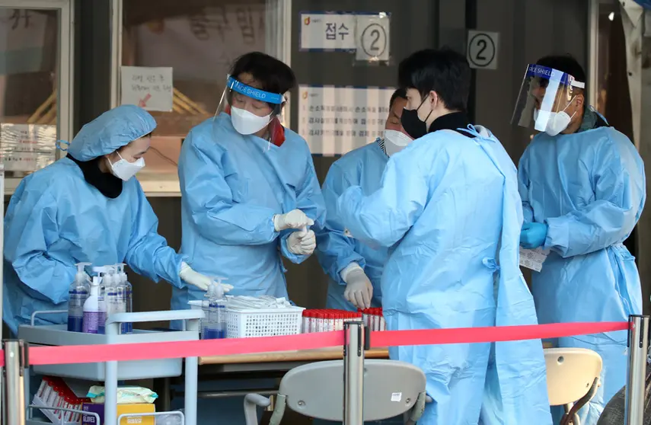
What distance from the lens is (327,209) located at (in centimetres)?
827

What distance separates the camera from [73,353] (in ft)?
16.4

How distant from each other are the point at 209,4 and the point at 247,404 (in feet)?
16.6

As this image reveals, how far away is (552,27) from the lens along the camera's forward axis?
11477mm

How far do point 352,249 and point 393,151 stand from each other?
48cm

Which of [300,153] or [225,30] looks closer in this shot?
[300,153]

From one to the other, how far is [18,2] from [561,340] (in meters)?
3.93

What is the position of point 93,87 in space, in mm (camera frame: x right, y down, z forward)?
(-1334, -720, 10367)

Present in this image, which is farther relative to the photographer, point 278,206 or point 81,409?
point 278,206

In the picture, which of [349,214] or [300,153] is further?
[300,153]

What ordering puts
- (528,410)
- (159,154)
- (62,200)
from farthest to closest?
(159,154) > (62,200) > (528,410)

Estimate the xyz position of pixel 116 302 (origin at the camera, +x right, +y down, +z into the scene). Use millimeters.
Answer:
(-731, 316, 6320)

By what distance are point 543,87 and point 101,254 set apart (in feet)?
7.27

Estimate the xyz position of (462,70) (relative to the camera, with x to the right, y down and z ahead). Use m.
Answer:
(0.46, -0.48, 6.10)

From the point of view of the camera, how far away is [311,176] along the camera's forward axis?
26.3 feet

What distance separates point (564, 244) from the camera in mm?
7637

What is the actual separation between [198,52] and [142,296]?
1.48 metres

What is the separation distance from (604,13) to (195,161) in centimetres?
494

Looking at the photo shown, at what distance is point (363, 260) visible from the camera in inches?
311

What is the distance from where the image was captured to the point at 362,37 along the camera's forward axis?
431 inches

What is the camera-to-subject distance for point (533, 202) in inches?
331

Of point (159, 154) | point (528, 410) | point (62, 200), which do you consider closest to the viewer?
point (528, 410)

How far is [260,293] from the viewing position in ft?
25.1
